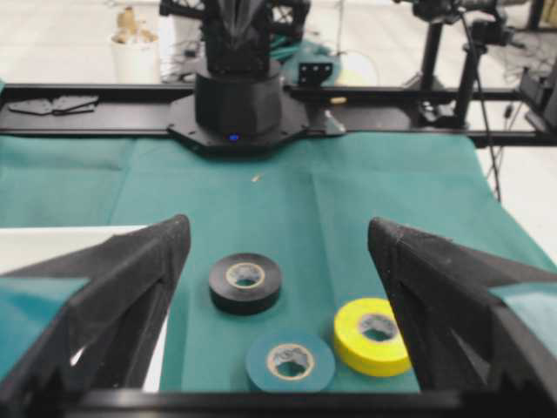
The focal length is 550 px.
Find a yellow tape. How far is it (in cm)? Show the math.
Position in the image: (370, 346)
Opposite edges: (353, 301), (380, 376)
Span in the image = √((380 - 353)² + (376 - 301)²) = 80 px
Real span ≈ 7.2 cm
Depth = focal length × real span / span in the image = 550 × 7.2 / 80 = 49.5 cm
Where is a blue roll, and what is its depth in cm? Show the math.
Position in the image: (287, 360)
Opposite edges: (245, 360), (334, 362)
Span in the image = √((334 - 245)² + (362 - 360)²) = 89 px
Real span ≈ 7.2 cm
Depth = focal length × real span / span in the image = 550 × 7.2 / 89 = 44.5 cm
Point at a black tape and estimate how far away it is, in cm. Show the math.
Position in the image: (244, 280)
Opposite edges: (209, 284), (280, 284)
Span in the image = 280 - 209 = 71 px
Real span ≈ 6.7 cm
Depth = focal length × real span / span in the image = 550 × 6.7 / 71 = 51.9 cm
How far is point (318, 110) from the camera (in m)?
0.907
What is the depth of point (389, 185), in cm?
71.7
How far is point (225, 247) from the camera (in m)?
0.595
